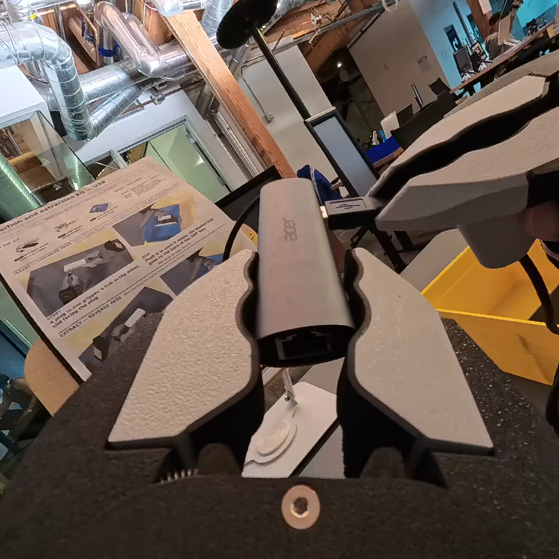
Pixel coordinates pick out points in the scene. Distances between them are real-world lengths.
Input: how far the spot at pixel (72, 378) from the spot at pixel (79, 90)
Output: Best guess: 3031 mm.
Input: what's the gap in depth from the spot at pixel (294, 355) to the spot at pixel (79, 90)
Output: The spot at pixel (79, 90) is farther by 2565 mm.
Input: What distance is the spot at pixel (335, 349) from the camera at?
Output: Depth: 97 mm.
